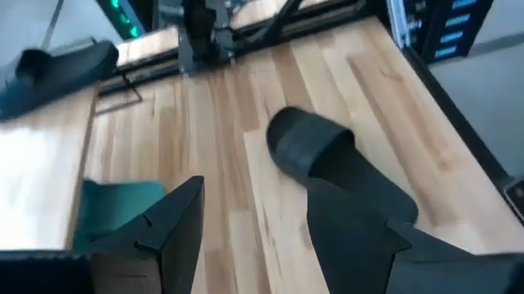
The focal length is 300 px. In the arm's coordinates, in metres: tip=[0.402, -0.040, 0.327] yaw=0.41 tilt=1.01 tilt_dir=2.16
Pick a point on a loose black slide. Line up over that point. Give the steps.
Loose black slide: pixel (334, 159)
Where the gripper would land: below the picture
Offset right in the picture ≈ 0.053 m
Offset up in the picture ≈ 0.183 m
Picture right, in the arm's axes = (cos(yaw), sin(yaw)) = (cos(0.41), sin(0.41)) = (0.917, 0.399)
Picture up, in the arm's axes = (-sin(yaw), cos(yaw)) = (-0.399, 0.917)
Move = offset right · picture right + offset up · picture up = 0.053 · (0.917, 0.399) + 0.183 · (-0.399, 0.917) = (-0.024, 0.189) m
Target = tip + move = (0.402, -0.040) + (-0.024, 0.189) = (0.378, 0.149) m
Length of the move = √((-0.024)² + 0.189²) = 0.191 m
Already lined up (within 0.02 m)? 0.191 ≥ 0.02, so no
